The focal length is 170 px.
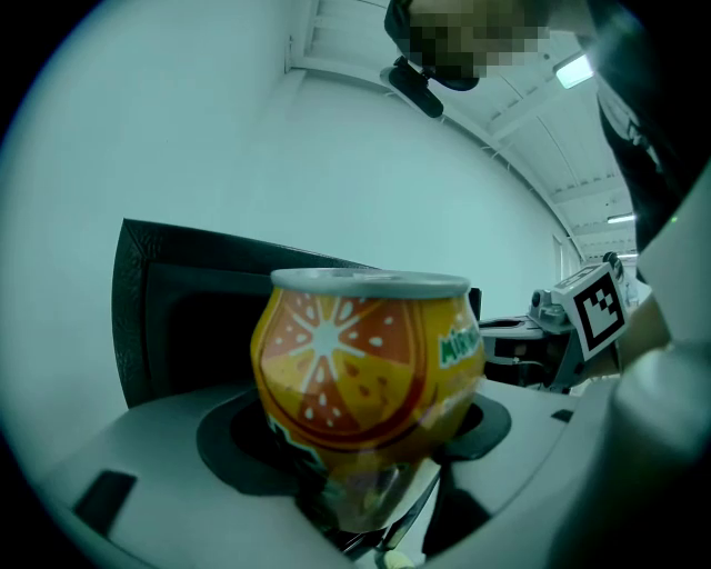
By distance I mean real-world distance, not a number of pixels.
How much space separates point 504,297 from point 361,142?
6.089 feet

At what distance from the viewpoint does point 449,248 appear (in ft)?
3.647

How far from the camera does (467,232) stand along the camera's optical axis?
1.166 metres

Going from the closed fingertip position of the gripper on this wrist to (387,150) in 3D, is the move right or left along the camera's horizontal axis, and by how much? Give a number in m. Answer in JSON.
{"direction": "right", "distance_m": 0.202}

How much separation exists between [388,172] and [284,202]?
0.679 m

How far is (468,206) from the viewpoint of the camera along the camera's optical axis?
117.2cm

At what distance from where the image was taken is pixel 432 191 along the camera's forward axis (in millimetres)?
1067

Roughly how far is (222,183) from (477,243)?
174.4 centimetres

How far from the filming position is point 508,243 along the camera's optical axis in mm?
1356

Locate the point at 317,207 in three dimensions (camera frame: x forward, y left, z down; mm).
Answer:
(843, 211, -417)

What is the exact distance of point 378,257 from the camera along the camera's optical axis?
95.2cm

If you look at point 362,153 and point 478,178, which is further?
point 478,178

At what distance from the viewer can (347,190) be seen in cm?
89.3

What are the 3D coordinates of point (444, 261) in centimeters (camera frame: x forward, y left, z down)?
(109.9, -62.4, -16.1)

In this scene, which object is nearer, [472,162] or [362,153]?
[362,153]

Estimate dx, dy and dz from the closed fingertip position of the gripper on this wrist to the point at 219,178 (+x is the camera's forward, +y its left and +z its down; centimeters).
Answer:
(44.0, 62.1, -52.9)

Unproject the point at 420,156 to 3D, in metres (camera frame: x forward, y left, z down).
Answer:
(1.038, -0.482, -0.970)

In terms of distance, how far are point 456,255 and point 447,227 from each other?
8.50 inches

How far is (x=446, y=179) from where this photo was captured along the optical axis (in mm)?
1105

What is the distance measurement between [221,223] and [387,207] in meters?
0.916

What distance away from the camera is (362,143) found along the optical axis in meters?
0.913

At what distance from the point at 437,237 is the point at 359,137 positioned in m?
0.866

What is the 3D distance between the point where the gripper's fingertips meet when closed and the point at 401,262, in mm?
943

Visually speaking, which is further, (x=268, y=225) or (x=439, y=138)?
(x=439, y=138)

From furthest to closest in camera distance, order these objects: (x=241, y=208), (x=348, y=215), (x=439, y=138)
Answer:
(x=439, y=138) → (x=348, y=215) → (x=241, y=208)

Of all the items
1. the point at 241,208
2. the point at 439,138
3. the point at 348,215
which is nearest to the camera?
the point at 241,208
